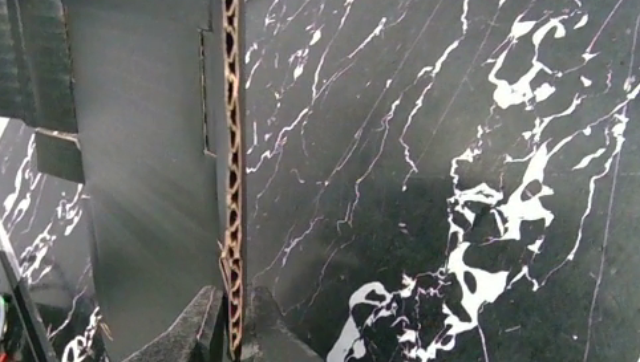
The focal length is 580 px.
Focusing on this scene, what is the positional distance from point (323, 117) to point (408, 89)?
0.05 metres

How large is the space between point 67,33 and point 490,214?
0.610 ft

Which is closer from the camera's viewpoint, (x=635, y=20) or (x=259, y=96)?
(x=635, y=20)

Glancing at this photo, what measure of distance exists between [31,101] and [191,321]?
0.18m

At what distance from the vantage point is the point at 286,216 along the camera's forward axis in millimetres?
315

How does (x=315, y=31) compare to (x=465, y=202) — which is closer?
(x=465, y=202)

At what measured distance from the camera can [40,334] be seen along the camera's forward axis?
0.46 m

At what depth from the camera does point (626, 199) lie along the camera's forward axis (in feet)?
0.70

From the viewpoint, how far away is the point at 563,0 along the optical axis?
0.25 m

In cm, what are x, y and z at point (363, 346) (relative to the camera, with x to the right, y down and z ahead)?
(1.9, 7.5, 25.8)

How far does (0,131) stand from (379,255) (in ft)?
2.05

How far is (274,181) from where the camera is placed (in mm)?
331

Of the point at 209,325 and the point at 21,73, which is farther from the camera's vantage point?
the point at 21,73

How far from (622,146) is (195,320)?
0.575 ft

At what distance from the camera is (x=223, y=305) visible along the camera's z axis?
129mm

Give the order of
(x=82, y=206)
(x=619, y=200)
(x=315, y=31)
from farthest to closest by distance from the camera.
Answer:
1. (x=82, y=206)
2. (x=315, y=31)
3. (x=619, y=200)

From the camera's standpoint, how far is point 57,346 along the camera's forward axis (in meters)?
0.43

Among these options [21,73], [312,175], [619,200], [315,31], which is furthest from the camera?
[315,31]

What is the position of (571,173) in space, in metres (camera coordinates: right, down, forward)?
(0.094, -0.002, 0.227)

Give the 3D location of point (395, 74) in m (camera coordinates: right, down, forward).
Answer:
(0.036, -0.053, 0.299)

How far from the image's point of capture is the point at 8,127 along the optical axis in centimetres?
66.4

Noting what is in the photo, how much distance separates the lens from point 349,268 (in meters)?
0.28

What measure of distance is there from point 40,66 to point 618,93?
0.23 meters
